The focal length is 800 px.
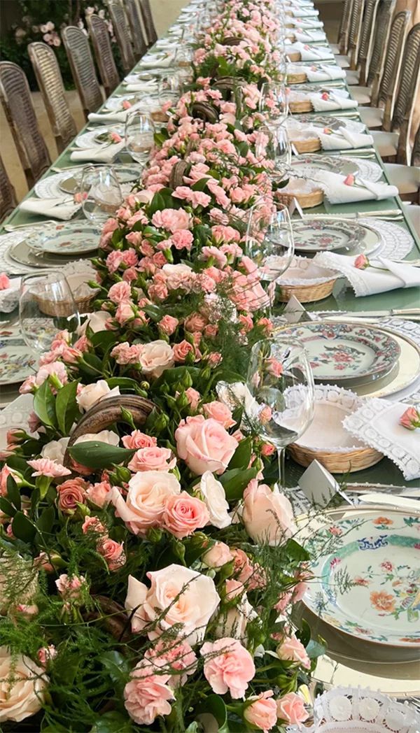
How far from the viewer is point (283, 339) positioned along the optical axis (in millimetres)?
918

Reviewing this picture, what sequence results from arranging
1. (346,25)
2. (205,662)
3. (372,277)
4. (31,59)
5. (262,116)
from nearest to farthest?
(205,662) < (372,277) < (262,116) < (31,59) < (346,25)

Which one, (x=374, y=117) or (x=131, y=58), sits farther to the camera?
(x=131, y=58)

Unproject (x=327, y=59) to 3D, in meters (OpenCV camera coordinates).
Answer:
(0.57, -1.49, 3.89)

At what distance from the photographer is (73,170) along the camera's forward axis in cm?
248

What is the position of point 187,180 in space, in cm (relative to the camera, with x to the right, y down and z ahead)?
(-4, -34, 147)

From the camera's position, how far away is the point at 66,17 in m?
7.54

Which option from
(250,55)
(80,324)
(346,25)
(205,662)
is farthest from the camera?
(346,25)

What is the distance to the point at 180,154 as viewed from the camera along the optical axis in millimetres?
1692

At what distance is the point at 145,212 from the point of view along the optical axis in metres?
1.38

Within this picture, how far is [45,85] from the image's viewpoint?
354 cm

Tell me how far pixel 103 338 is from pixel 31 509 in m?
0.36

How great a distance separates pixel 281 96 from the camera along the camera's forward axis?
226 cm

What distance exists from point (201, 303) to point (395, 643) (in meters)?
0.48

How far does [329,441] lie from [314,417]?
56 mm

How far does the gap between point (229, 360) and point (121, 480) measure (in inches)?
12.1

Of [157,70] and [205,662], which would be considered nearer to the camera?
[205,662]

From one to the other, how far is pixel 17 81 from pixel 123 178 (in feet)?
3.95

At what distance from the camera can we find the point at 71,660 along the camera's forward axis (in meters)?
0.54

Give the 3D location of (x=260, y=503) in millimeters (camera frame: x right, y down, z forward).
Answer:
(44, 120, 697)

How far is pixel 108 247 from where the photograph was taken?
137 cm

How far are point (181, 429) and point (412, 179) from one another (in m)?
2.74
